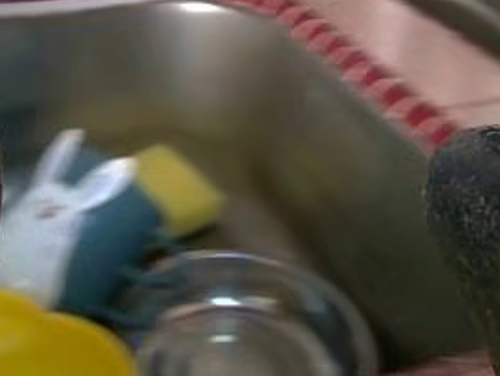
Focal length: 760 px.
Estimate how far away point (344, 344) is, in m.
0.409
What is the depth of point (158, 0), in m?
0.491
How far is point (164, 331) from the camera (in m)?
0.422
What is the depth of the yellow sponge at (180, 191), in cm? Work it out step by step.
Actual size: about 6.7 cm
Endpoints: (154, 147), (202, 227)
Apparent size = sqrt((202 - 154)^2 + (227 - 147)^2) = 93 px
Depth = focal length * actual size / apparent size = 760 * 6.7 / 93 = 54.8 cm
